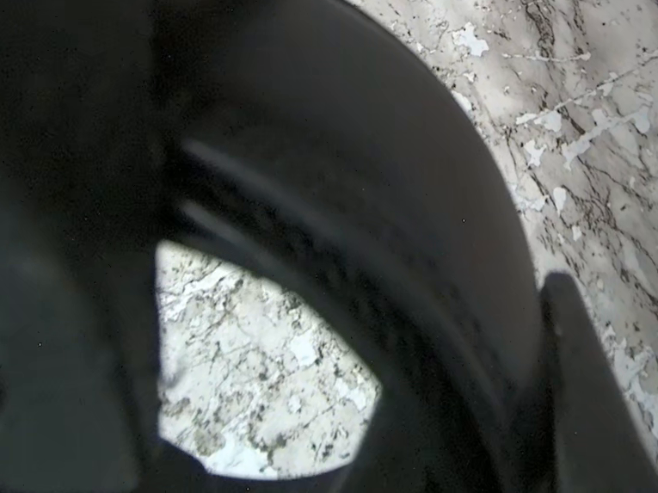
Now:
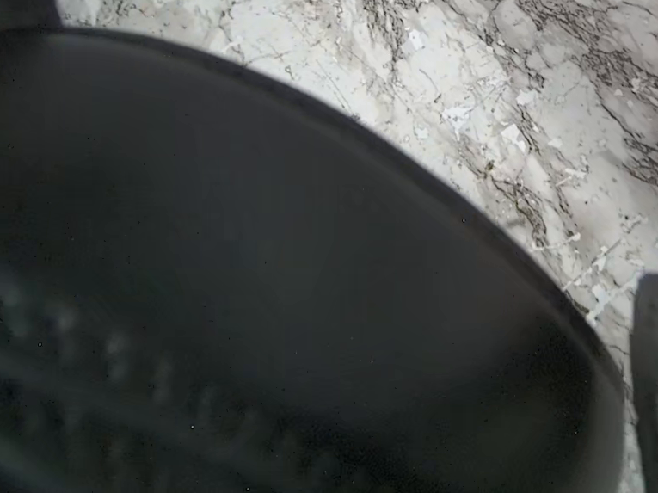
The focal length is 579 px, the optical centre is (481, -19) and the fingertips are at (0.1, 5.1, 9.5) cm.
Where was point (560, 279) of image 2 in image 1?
[560, 93]
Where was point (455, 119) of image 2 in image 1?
out of view
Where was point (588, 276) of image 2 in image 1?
[591, 98]
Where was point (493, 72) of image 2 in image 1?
out of view
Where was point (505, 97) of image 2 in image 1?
out of view
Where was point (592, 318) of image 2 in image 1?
[585, 141]
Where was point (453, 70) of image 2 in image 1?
out of view
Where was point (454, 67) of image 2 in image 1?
out of view
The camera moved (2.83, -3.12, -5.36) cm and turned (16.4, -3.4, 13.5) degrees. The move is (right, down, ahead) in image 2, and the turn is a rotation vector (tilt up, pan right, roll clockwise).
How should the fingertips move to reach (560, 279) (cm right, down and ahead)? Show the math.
In image 1: (560, 93)
Lens distortion: small
With the camera's turn undone = (560, 93) rotated by (-16.4, 3.4, -13.5) degrees = (653, 252)
Shift in x = 653 - 560 = 93 px
Pixels from centre = 653 - 481 = 172 px
Depth = (focal length * move right - pixels from centre * move ahead) / shift = (579 * 2.83 - 172 * (-5.36)) / 93 = (1638.57 - (-921.92)) / 93 = 2560.49 / 93 = 27.5 cm
Right of the camera ≈ 3.8 cm
Down from the camera ≈ 13.2 cm
Offset = (right, down, depth) - fingertips = (3.8, 13.2, 27.5) - (0.1, 5.1, 9.5) = (3.7, 8.1, 18.0) cm
Would the fingertips close on that exact spot? no
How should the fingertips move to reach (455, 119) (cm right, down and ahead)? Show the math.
In image 1: out of view, so can't triangulate
Estimated depth ≈ 33.8 cm
Right of the camera ≈ -1.5 cm
Down from the camera ≈ 7.5 cm
Offset = (right, down, depth) - fingertips = (-1.5, 7.5, 33.8) - (0.1, 5.1, 9.5) = (-1.6, 2.4, 24.3) cm
Would the fingertips close on that exact spot? no
